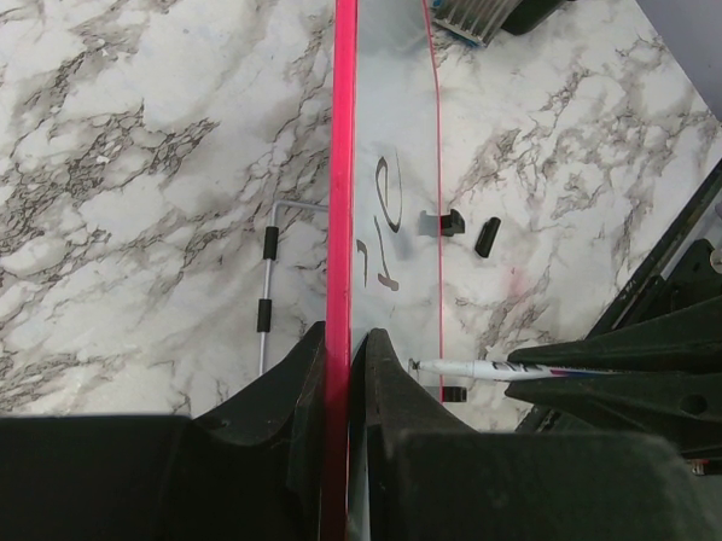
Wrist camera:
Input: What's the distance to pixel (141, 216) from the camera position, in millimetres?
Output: It's 354 mm away.
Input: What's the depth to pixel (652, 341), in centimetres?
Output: Somewhere near 20.1 cm.
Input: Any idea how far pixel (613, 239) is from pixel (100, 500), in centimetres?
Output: It comes to 57.8 cm.
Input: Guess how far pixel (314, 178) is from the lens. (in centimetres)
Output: Pixel (314, 178) sits about 40.7 cm away.
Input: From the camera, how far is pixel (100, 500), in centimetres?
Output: About 3.1 cm from the camera.
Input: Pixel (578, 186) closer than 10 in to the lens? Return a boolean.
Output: False
